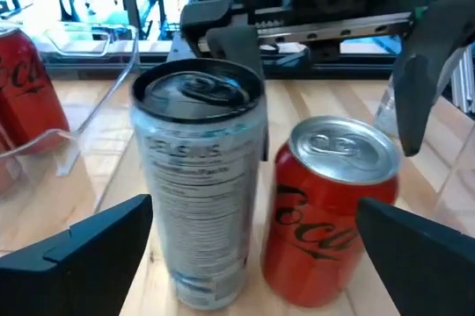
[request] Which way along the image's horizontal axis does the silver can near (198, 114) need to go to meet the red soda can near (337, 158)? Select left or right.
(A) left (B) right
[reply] (B)
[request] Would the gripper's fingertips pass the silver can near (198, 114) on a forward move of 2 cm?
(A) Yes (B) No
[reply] (A)
